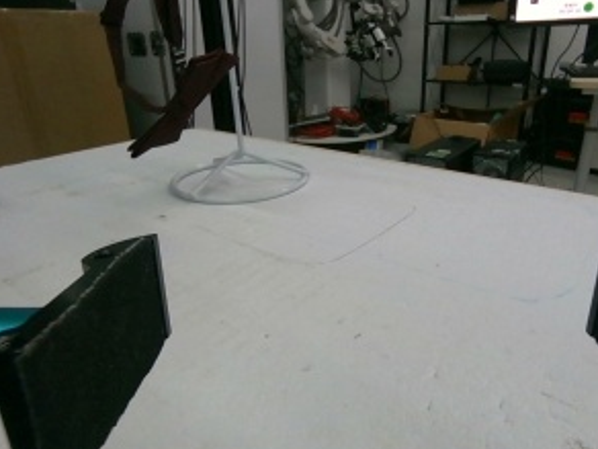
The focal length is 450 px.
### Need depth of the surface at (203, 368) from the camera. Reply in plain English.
Relative to the camera, the surface at (203, 368) sits at a depth of 0.20 metres.

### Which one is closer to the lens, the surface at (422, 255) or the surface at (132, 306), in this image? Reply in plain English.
Of the surface at (422, 255) and the surface at (132, 306), nearest the camera position is the surface at (132, 306).

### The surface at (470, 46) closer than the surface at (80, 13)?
No

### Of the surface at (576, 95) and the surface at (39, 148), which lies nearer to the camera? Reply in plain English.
Between the surface at (576, 95) and the surface at (39, 148), the one more in the foreground is the surface at (39, 148).

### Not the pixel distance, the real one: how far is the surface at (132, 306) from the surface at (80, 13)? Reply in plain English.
The distance of the surface at (132, 306) from the surface at (80, 13) is about 2.03 metres.

